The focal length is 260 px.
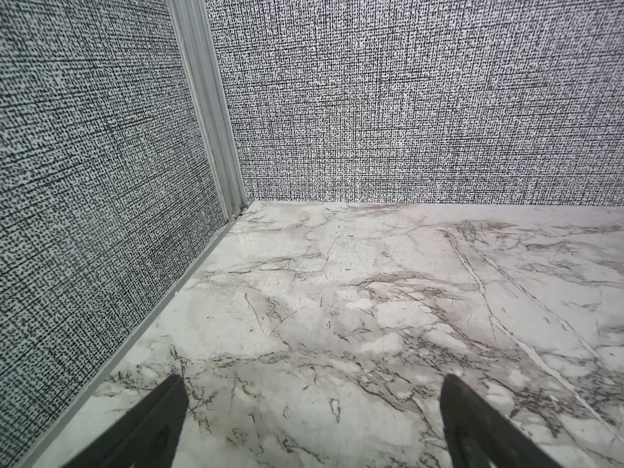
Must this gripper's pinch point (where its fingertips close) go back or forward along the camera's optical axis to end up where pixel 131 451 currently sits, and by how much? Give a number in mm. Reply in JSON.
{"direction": "back", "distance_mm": 27}

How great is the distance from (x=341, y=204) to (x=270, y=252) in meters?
0.167

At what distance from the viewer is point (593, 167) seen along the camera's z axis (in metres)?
0.419

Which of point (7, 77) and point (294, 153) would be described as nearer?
point (7, 77)

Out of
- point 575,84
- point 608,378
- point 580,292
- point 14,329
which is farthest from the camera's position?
point 575,84

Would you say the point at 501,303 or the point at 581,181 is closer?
the point at 501,303

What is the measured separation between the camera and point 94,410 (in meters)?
0.209

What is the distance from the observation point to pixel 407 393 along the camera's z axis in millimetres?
203

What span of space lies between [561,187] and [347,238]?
1.221 ft

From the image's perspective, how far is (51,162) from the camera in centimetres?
25.0

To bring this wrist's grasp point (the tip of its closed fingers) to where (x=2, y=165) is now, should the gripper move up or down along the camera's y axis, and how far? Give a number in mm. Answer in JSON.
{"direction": "up", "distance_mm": 107}

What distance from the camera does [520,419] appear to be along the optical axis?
183 millimetres

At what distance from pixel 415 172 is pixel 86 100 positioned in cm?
47.2

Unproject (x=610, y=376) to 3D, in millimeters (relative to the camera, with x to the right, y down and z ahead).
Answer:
(231, 103, 202)

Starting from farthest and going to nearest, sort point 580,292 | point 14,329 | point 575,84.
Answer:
point 575,84 > point 580,292 > point 14,329

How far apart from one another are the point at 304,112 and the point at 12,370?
1.528 feet

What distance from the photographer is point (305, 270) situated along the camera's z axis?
331mm

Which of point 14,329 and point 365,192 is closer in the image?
point 14,329

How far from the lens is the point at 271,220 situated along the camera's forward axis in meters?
0.446

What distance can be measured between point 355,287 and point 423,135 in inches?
11.52

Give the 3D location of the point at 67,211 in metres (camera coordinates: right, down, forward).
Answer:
(-0.250, -0.021, 0.264)

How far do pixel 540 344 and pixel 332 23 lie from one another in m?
0.451

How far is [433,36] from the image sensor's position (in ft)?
1.258

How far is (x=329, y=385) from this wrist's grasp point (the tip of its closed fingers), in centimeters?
13.6

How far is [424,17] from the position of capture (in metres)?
0.376

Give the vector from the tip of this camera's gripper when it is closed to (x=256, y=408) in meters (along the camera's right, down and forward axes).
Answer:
(-0.042, 0.075, 0.109)

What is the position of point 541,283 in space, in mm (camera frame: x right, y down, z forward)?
(248, 50, 285)
